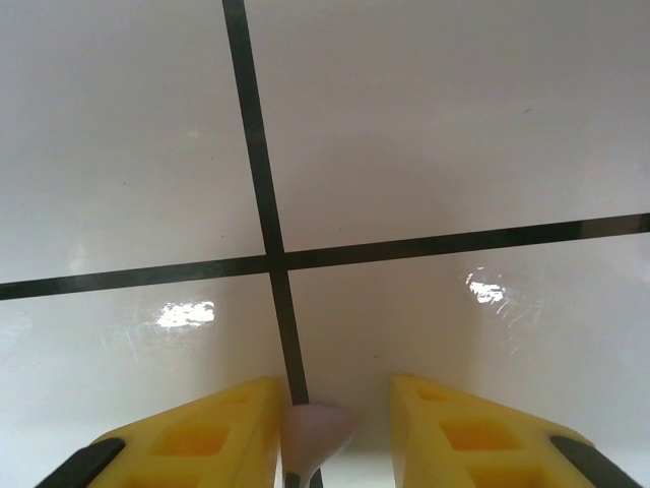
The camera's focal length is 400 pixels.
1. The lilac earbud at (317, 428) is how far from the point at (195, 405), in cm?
3.0 centimetres
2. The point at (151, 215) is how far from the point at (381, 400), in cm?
6.6 centimetres
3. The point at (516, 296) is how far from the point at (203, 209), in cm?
6.8 centimetres
